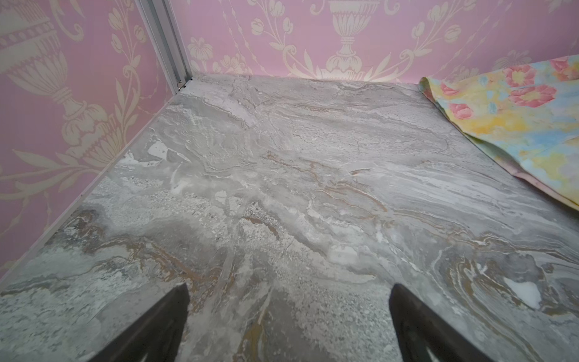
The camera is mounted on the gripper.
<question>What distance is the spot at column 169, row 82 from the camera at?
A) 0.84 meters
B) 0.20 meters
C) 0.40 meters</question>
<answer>C)</answer>
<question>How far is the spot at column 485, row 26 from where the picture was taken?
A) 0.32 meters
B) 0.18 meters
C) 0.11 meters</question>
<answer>A)</answer>
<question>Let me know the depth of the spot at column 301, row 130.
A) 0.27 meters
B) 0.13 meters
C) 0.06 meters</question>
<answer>A)</answer>
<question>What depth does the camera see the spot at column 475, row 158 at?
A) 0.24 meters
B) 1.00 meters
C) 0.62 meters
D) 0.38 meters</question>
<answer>A)</answer>
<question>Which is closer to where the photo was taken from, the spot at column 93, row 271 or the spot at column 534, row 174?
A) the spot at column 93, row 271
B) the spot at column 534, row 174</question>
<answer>A)</answer>
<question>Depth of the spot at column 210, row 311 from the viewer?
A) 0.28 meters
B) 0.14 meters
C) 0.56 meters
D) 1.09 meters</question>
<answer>B)</answer>
